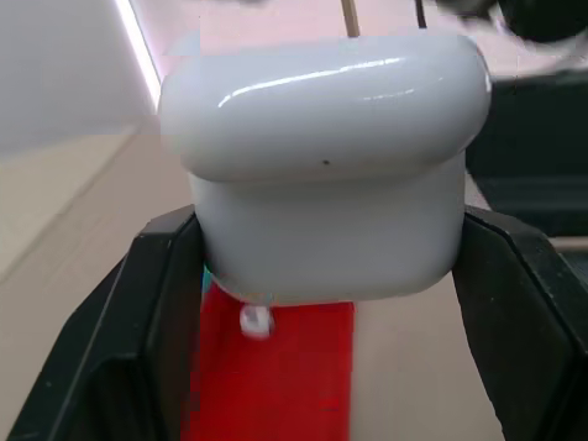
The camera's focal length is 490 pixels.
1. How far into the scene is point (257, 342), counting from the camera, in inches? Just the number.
9.9
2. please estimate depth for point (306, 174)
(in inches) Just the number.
3.0
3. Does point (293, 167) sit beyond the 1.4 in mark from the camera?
yes
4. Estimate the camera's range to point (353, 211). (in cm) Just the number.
8.5
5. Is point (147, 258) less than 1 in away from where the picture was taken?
no
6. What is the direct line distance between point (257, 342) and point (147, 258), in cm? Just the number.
18.5
